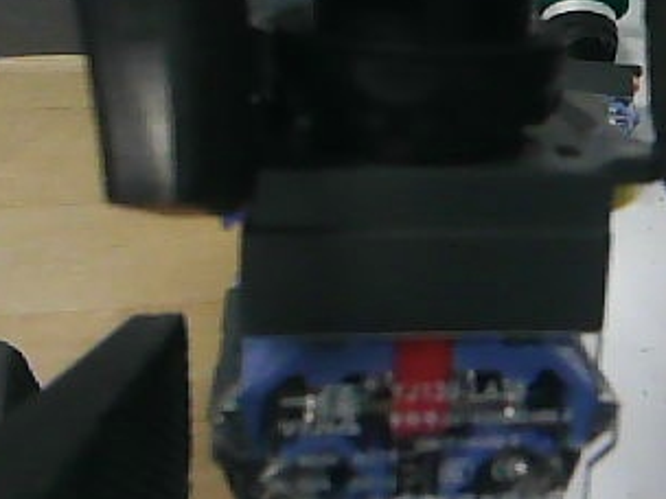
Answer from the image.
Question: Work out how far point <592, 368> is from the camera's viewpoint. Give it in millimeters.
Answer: 101

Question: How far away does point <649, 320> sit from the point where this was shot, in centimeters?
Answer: 36.9

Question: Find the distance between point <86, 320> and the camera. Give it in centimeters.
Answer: 119.1

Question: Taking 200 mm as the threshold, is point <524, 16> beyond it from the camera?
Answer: Nope

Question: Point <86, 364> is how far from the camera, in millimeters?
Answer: 104

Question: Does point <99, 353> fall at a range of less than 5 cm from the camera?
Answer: Nope

